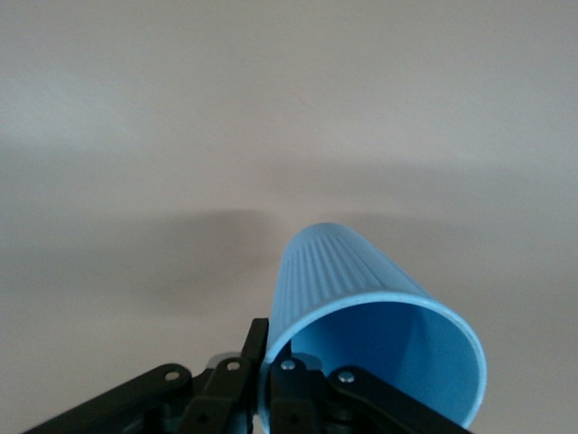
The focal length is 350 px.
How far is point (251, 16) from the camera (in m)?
0.262
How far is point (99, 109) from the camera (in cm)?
25.9
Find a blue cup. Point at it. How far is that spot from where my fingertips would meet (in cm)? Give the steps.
Where the fingertips would meet: pixel (269, 353), depth ≈ 16.4 cm
Blue cup: pixel (412, 339), depth ≈ 17.2 cm
Ahead = object depth - fingertip depth = 17.2 - 16.4 = 0.8 cm
Right of the fingertips ≈ 7.0 cm
Down from the fingertips ≈ -0.4 cm
Total distance = √(ahead² + right² + down²) = √(0.8² + 7.0² + (-0.4)²) = 7.1 cm
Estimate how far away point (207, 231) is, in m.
0.288
